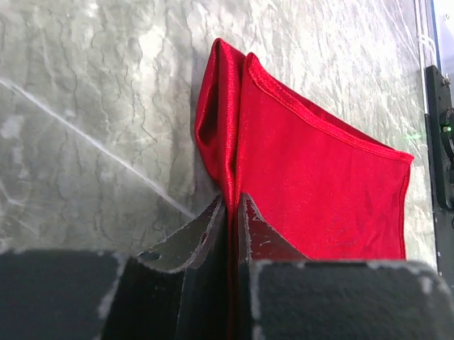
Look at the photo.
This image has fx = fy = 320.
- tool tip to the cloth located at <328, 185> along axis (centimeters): 4
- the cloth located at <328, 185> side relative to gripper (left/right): right
